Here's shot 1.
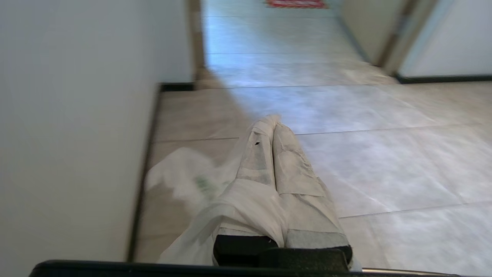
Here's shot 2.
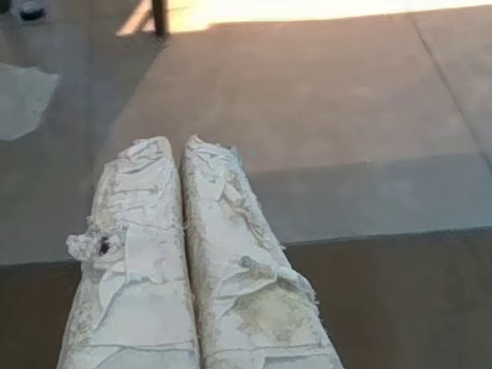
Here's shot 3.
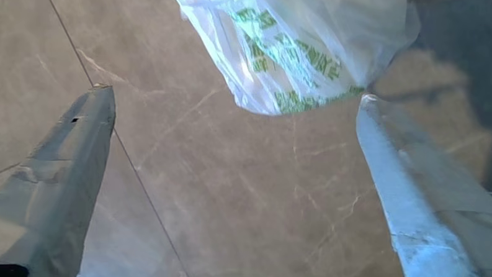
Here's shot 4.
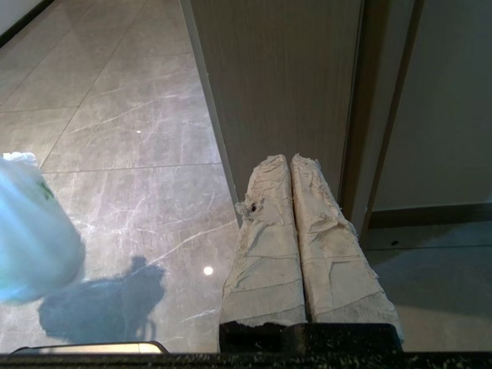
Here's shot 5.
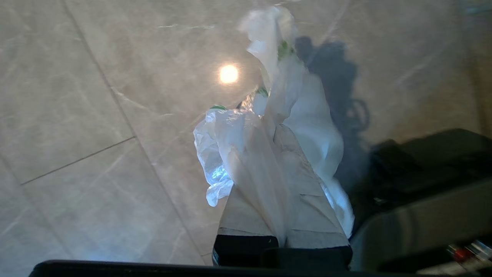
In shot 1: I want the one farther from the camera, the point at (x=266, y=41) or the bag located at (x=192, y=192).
the point at (x=266, y=41)
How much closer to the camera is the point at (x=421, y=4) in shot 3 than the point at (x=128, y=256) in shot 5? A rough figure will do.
1 foot
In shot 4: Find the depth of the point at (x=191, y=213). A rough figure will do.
3 feet
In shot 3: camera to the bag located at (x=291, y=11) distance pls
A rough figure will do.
1 foot
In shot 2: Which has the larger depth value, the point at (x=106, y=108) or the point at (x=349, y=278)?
the point at (x=106, y=108)
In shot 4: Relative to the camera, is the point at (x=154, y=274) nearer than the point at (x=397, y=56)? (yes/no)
no
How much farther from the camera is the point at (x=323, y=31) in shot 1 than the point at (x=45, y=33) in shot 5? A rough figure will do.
4 feet
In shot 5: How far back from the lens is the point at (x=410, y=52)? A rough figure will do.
2 feet
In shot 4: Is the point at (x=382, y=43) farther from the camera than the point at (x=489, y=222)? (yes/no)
no
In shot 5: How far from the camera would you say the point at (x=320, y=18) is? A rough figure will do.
2 feet
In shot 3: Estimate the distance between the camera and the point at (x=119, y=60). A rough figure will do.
2 feet
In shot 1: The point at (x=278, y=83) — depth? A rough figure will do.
5 feet
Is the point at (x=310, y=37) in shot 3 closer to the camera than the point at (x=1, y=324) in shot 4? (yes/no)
yes
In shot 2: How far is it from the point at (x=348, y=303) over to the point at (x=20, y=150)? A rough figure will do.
2 feet
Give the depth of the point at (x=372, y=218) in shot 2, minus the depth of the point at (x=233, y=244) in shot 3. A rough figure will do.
1 foot
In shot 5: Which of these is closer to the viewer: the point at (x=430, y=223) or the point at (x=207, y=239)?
the point at (x=430, y=223)
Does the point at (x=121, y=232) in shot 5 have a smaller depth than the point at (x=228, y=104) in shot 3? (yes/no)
no
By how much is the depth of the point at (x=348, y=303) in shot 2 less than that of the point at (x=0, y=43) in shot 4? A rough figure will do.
3 feet
